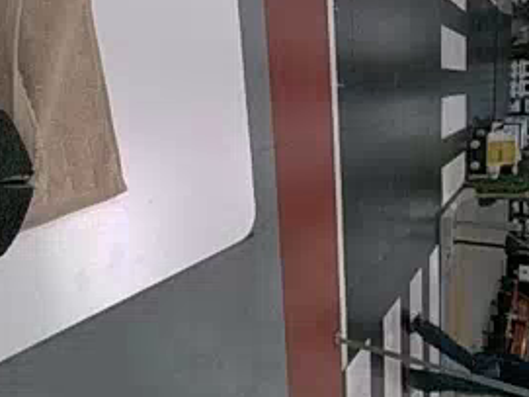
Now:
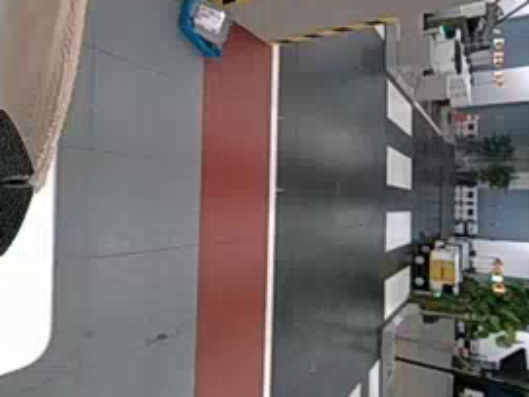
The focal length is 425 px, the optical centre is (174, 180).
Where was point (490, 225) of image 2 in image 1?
out of view
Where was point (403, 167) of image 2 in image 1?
[457, 47]
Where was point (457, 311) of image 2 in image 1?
[516, 191]
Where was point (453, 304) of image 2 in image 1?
[512, 184]
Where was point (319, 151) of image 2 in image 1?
[375, 40]
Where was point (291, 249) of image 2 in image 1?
[355, 144]
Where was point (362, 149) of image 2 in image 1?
[416, 33]
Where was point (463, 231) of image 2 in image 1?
[520, 109]
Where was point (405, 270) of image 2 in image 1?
[460, 156]
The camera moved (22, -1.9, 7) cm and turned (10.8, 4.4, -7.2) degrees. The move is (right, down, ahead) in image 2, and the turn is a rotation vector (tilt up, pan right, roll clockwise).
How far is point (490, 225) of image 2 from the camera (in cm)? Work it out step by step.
Match in image 1: out of view, so can't triangulate
Depth ≈ 1275.0 cm
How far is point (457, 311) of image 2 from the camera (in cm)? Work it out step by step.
Match in image 1: (516, 191)
Lens distortion: too large to triangulate
Depth ≈ 711.7 cm
